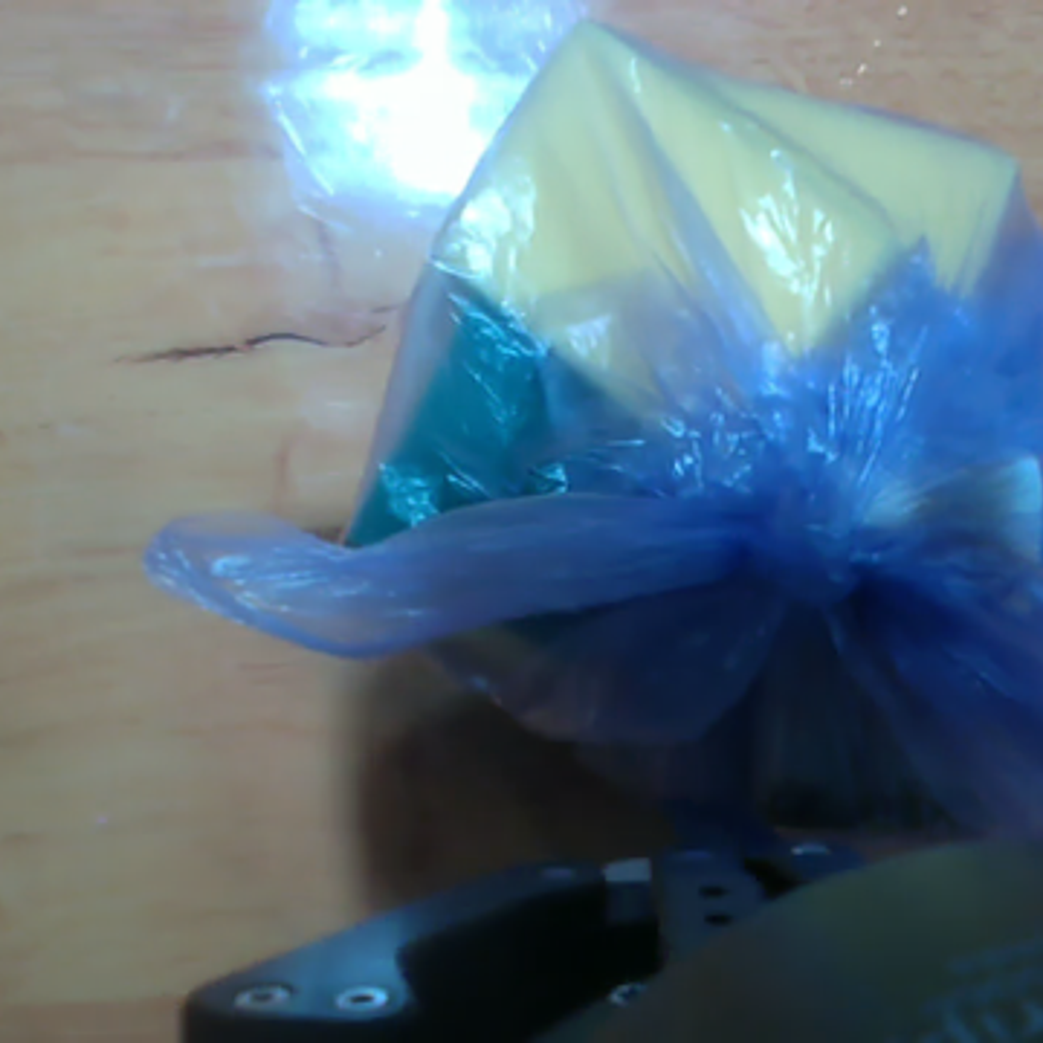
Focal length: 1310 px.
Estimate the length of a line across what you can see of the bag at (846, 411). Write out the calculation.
Real size ~ 18.6 cm
Opposite edges: (728, 802), (932, 128)
Size in the image = sqrt((932 - 728)**2 + (802 - 128)**2) = 704 px
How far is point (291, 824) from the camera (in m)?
0.440
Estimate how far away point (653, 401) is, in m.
0.318
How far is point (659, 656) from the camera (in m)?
0.318
